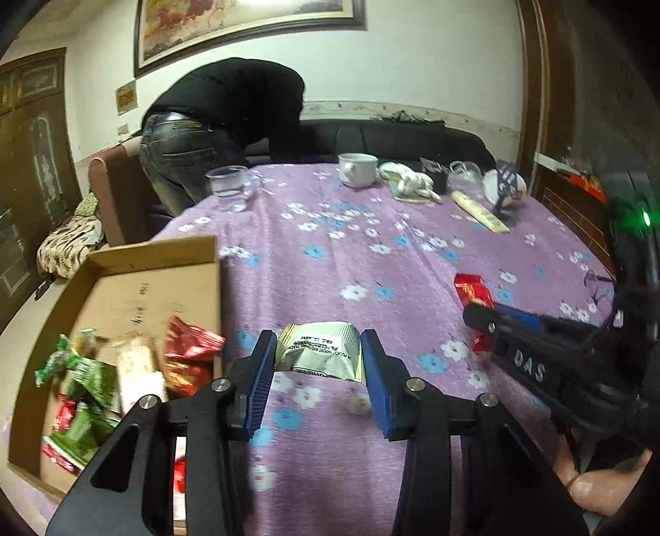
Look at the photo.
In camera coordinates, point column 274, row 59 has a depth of 118.8 centimeters.
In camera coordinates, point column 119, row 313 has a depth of 20.6 centimeters.
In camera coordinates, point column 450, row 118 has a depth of 124.7 centimeters.
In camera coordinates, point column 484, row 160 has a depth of 120.8 centimeters.
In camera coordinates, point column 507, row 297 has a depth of 23.0 centimeters.
